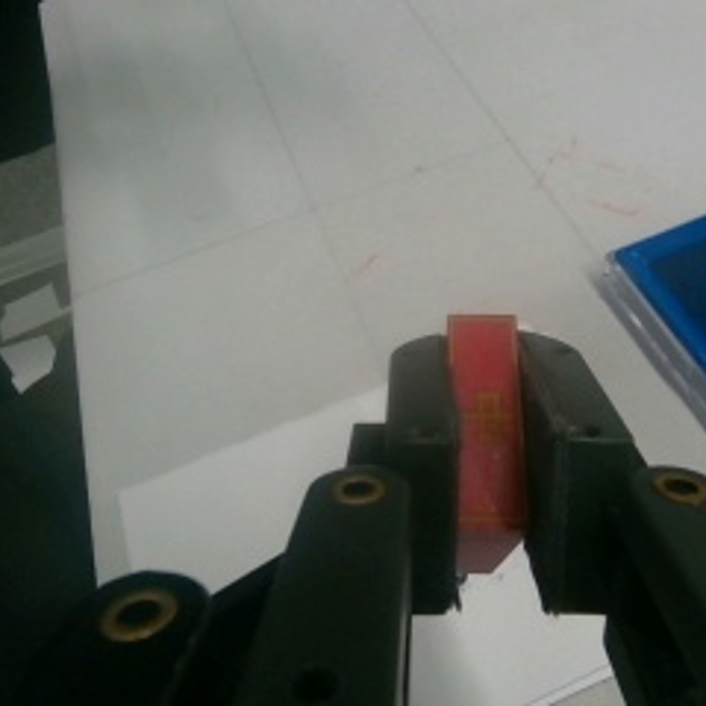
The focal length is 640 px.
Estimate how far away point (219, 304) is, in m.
0.25
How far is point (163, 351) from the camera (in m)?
0.24
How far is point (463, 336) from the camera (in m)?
0.10
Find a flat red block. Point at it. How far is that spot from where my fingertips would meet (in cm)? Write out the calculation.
Where the fingertips would meet: pixel (473, 389), depth: about 11.2 cm
Flat red block: pixel (483, 428), depth: about 9.3 cm
Forward = object depth - fingertip depth = 9.3 - 11.2 = -1.9 cm
Right of the fingertips: about 0.0 cm
Down from the fingertips: about 0.5 cm
Total distance = sqrt(forward^2 + right^2 + down^2) = sqrt((-1.9)^2 + 0.0^2 + 0.5^2) = 2.0 cm
